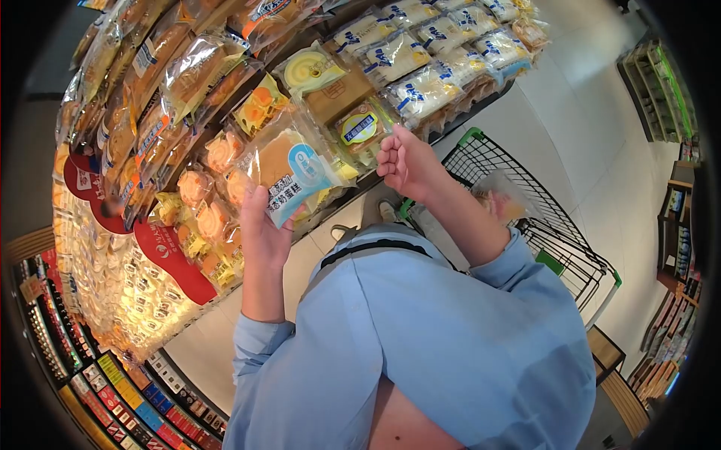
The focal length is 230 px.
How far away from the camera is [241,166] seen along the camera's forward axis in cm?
26.3

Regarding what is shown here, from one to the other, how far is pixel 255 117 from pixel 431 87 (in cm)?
31.0

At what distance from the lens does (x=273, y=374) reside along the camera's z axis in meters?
0.24

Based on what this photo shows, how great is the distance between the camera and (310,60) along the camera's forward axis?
0.33 metres

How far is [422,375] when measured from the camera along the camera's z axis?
0.17 metres

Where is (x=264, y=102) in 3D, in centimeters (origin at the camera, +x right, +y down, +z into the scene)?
(-16.0, -20.4, 34.0)

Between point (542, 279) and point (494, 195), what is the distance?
60.2cm

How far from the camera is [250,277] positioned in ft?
1.00

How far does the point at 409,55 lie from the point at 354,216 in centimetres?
117.5

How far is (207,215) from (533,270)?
0.59 m

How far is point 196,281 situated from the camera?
0.45 metres

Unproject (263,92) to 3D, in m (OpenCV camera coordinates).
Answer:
(-0.166, -0.226, 0.336)

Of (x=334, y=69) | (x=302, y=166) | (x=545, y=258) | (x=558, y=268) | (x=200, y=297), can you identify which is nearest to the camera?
(x=302, y=166)

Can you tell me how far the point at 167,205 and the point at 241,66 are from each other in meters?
0.35

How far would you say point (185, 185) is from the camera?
0.40 metres

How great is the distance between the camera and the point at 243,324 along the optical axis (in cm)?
32.0

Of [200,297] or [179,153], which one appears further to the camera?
[200,297]

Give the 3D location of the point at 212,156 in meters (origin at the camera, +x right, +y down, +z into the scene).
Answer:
(-0.289, -0.129, 0.384)

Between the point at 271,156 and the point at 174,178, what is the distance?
0.38m

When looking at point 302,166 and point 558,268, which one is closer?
point 302,166

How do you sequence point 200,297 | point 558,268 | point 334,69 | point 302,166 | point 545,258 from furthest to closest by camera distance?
point 545,258
point 558,268
point 200,297
point 334,69
point 302,166

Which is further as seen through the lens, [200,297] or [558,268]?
[558,268]

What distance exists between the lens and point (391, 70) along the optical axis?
1.096 feet
